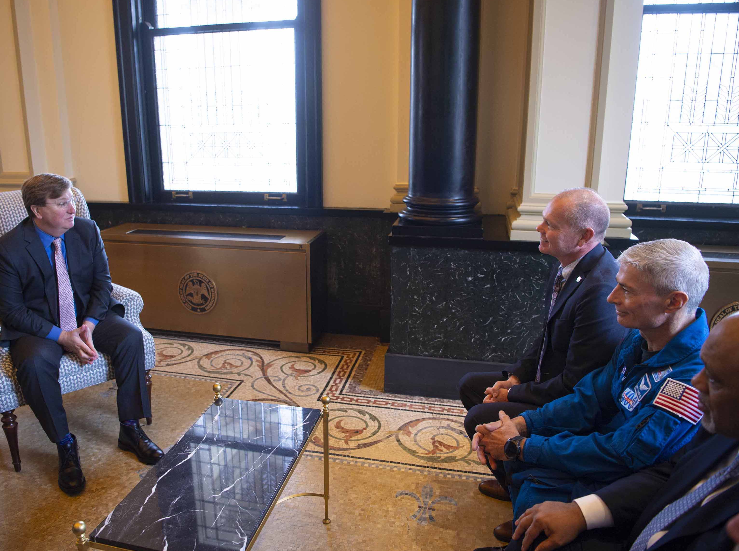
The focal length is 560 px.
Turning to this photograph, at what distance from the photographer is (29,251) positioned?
2.48 m

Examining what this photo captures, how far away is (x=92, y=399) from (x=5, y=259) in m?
1.01

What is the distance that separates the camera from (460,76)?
2.92 meters

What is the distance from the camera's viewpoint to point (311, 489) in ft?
7.65

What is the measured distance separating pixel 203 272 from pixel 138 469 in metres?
1.59

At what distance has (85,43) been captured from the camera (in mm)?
4176

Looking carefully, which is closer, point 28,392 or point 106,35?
point 28,392

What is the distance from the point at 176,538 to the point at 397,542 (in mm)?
846

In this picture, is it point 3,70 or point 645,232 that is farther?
point 3,70

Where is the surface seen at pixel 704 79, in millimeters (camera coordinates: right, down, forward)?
(1970, -1154, 3348)

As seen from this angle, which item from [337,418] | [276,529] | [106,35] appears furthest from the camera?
[106,35]

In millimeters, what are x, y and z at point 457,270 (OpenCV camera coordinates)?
(466, -27, 2992)

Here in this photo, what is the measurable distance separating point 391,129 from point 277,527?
2575 millimetres

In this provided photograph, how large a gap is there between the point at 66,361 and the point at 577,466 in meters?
2.11

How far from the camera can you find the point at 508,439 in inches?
67.0

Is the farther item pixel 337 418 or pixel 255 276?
pixel 255 276

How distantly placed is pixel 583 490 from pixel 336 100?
3.02 m

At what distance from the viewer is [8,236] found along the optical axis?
97.0 inches

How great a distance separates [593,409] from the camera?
170 cm

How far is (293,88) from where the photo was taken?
3.92m

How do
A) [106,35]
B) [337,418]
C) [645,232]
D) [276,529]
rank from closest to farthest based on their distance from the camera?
[276,529] → [337,418] → [645,232] → [106,35]

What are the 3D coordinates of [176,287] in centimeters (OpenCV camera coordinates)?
(-133, 9, 388)

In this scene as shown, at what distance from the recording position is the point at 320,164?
12.9 feet
